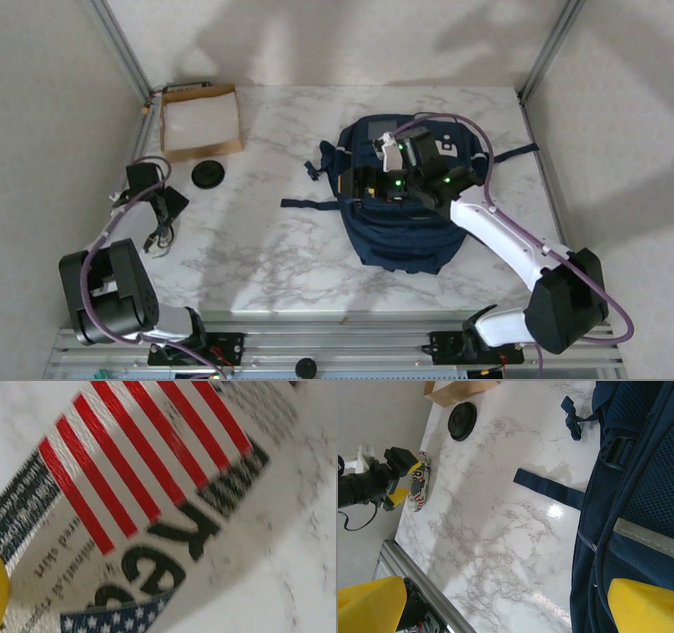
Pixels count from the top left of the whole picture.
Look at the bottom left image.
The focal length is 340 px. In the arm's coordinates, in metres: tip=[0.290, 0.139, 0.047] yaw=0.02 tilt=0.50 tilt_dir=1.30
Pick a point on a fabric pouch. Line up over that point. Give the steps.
Fabric pouch: at (151, 472)
Going straight down, the gripper lands at: (178, 574)
Gap right in the picture ~ -0.007 m
Gap up in the picture ~ 0.029 m
Picture right, in the arm's axes = (cos(yaw), sin(yaw)) = (cos(0.02), sin(0.02)) = (1.000, 0.020)
Picture up, in the arm's axes = (-sin(yaw), cos(yaw)) = (-0.020, 1.000)
Move = gap right * picture right + gap up * picture up = -0.007 * (1.000, 0.020) + 0.029 * (-0.020, 1.000) = (-0.008, 0.029) m
New position = tip + move = (0.290, 0.139) + (-0.008, 0.029) = (0.282, 0.168) m
Distance to move = sqrt((-0.008)**2 + 0.029**2) = 0.030 m
Lined up before the move (within 0.02 m)? 0.030 >= 0.02, so no
